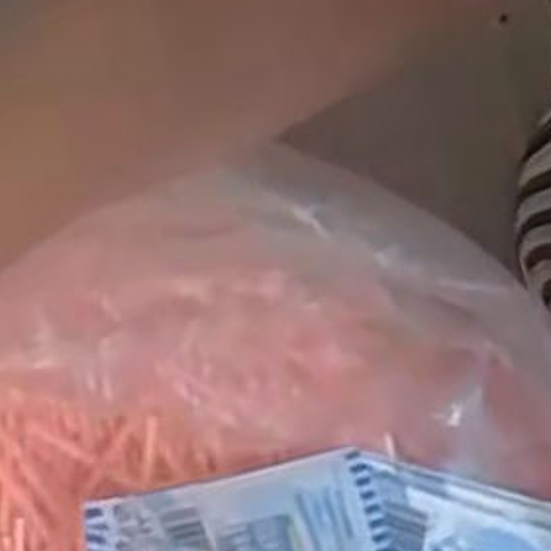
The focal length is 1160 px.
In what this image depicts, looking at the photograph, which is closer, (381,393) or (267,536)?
(267,536)

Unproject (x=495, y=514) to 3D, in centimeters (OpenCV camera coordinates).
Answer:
(7.0, 7.6, 37.8)

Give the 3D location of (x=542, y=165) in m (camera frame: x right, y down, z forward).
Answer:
(0.111, -0.046, 0.483)

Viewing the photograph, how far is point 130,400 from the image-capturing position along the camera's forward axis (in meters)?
0.363

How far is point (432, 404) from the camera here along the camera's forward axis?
1.305ft

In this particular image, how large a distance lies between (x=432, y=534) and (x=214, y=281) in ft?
0.344

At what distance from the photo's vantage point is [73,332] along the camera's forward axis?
36.3 centimetres

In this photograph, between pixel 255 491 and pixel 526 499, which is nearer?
pixel 255 491

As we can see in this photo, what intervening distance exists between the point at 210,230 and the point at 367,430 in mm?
86

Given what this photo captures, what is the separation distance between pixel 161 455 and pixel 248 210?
0.082 m

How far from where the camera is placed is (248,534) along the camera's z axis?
33.8cm

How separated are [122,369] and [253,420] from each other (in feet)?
0.161

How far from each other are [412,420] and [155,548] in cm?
11.8

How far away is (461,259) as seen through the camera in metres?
0.373

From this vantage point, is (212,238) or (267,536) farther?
(212,238)

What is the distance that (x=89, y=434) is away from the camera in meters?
0.363

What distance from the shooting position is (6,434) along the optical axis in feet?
1.178

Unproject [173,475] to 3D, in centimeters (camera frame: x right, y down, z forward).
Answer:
(-3.2, 6.3, 37.3)

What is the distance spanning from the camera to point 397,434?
397 mm

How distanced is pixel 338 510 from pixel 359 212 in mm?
95

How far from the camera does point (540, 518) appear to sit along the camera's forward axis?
0.380 metres
